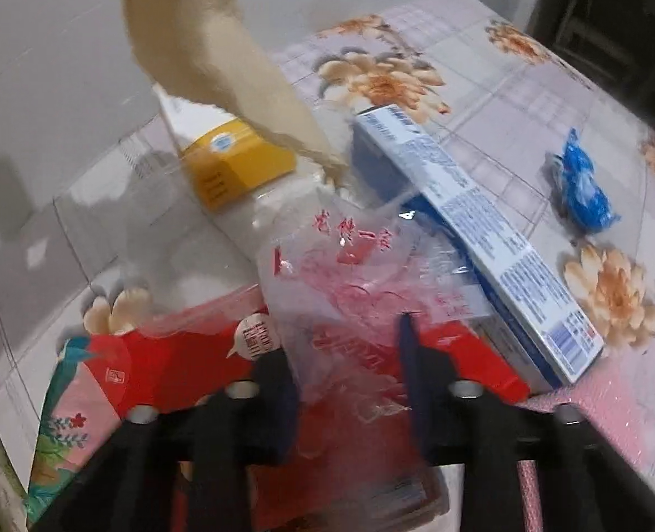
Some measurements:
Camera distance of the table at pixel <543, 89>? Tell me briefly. That's 302 mm.
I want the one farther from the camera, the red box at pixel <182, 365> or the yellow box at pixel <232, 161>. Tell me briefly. the yellow box
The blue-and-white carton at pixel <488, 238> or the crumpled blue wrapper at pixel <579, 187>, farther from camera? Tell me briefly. It would be the crumpled blue wrapper.
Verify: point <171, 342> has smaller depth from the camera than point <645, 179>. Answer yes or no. Yes
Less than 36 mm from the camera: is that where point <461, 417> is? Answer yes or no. No
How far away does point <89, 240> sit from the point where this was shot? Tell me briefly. Around 198 mm.
